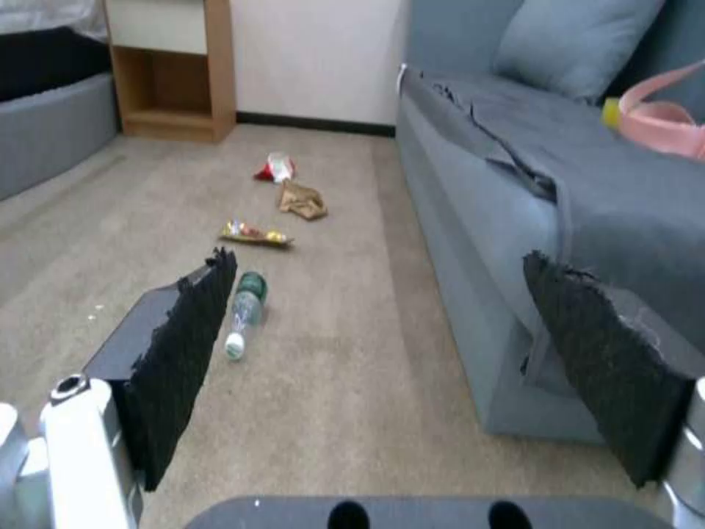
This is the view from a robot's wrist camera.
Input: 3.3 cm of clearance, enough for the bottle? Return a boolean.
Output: False
